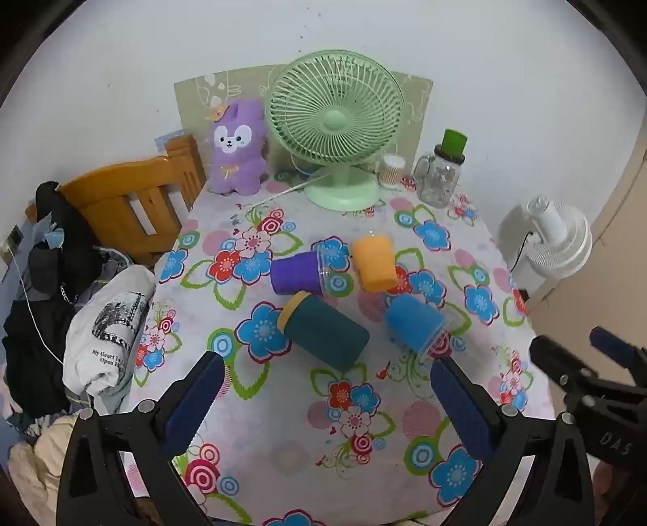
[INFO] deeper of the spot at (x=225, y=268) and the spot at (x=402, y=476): the spot at (x=225, y=268)
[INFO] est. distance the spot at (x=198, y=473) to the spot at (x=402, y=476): 26.5 cm
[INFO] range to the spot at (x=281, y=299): 38.3 cm
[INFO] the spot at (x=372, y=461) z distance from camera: 24.9 cm
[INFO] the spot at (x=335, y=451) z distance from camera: 25.8 cm
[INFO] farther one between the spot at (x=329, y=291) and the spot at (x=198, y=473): the spot at (x=329, y=291)
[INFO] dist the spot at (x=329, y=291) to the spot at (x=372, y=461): 25.9 cm
